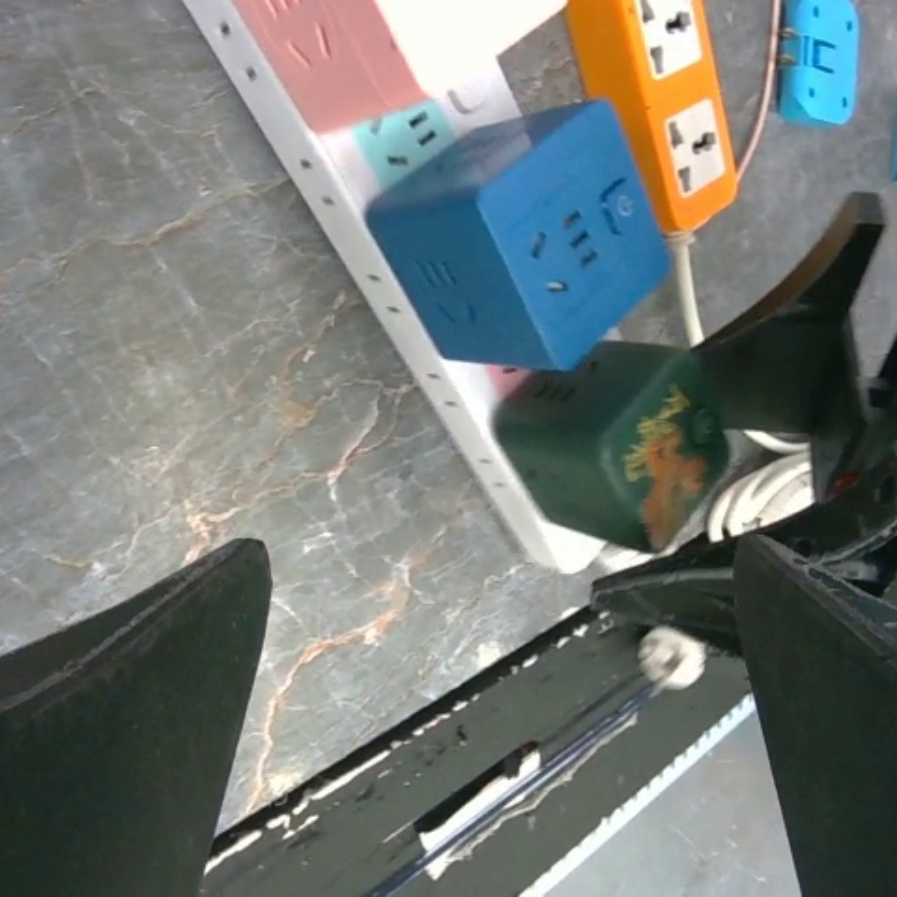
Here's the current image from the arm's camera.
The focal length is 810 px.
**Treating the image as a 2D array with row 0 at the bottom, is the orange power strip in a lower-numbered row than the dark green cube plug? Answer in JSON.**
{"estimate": "no"}

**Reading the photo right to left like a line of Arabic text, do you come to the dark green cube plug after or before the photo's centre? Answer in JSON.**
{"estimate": "before"}

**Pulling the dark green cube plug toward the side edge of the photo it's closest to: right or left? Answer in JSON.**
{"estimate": "right"}

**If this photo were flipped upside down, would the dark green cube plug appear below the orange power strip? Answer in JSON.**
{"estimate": "no"}

